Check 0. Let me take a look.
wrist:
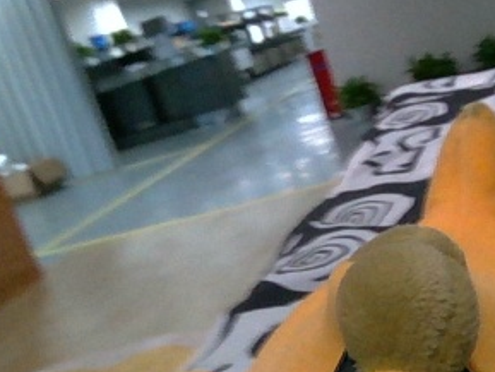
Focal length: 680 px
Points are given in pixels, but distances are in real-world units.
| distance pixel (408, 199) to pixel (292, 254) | 171 mm. |
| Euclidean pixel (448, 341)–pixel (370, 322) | 10 mm. |
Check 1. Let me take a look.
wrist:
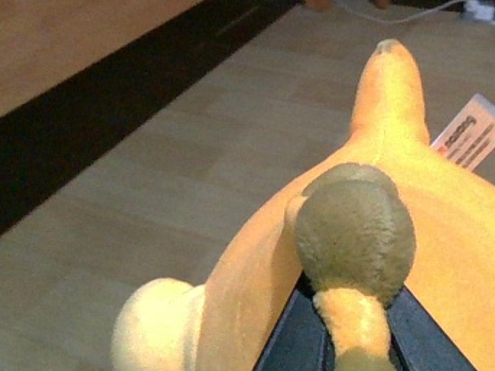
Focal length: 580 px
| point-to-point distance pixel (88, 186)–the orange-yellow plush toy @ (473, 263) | 960 mm. |
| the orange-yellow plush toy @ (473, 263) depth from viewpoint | 110 mm. |
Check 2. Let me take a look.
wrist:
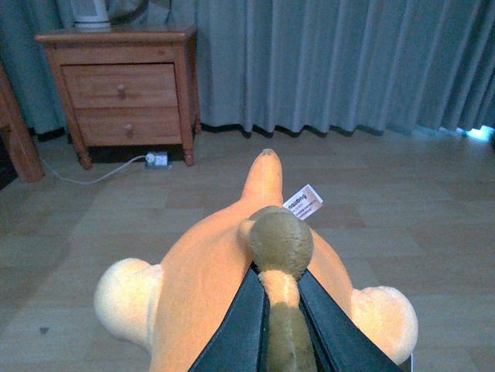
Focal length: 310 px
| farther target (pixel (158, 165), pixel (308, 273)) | Pixel (158, 165). |
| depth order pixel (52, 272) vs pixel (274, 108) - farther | Pixel (274, 108). |
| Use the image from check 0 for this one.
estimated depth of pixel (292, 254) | 733 mm. |
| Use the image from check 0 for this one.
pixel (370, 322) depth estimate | 86 mm. |
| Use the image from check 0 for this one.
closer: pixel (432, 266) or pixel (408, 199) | Pixel (432, 266). |
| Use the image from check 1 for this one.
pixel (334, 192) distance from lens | 84 mm. |
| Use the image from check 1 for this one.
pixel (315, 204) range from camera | 85 mm. |
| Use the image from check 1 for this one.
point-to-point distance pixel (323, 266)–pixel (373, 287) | 9 mm. |
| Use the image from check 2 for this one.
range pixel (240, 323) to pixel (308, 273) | 29 mm. |
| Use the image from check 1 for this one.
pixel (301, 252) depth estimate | 87 mm. |
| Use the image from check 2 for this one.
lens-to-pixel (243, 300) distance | 78 mm. |
